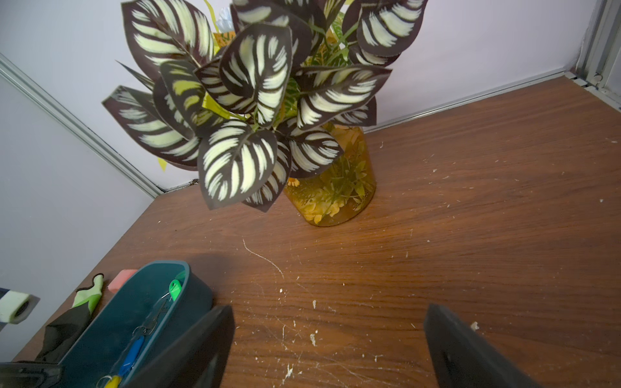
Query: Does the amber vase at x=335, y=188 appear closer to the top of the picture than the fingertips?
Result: Yes.
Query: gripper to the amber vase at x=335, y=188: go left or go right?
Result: Looks like right.
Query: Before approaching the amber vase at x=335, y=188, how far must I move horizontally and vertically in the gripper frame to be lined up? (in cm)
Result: Move the gripper 1.9 cm to the right and 4.1 cm down.
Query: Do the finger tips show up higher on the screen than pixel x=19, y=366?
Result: Yes.
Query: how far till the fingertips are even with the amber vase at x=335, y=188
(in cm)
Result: About 21.9 cm.
